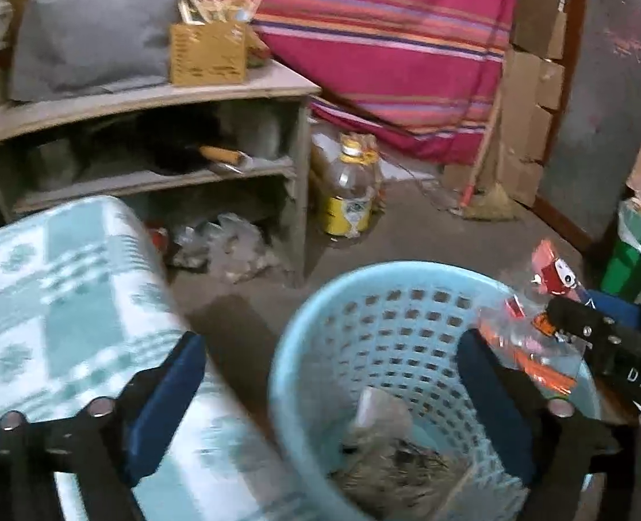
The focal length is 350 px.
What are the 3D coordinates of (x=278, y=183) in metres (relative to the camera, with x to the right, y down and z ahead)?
(-0.111, -0.203, 0.918)

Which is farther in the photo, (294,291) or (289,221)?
(294,291)

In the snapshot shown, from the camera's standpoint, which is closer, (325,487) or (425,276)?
(325,487)

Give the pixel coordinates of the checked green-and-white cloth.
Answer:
(14, 313)

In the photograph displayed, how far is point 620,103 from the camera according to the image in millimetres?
896

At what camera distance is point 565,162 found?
1.222m

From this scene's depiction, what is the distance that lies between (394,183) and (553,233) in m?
0.774

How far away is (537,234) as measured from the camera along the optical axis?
131.9 cm

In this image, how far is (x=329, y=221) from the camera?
1098 millimetres

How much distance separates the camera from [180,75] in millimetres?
588

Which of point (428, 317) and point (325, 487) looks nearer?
point (325, 487)

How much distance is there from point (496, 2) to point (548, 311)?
1.394 meters

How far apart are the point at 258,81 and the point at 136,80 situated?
10.32 inches

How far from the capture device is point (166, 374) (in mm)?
88

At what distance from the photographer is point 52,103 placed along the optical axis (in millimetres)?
567

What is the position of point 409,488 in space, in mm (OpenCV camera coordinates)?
(86, 228, 293)

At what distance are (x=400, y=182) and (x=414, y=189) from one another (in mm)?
69

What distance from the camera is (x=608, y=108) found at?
0.953m
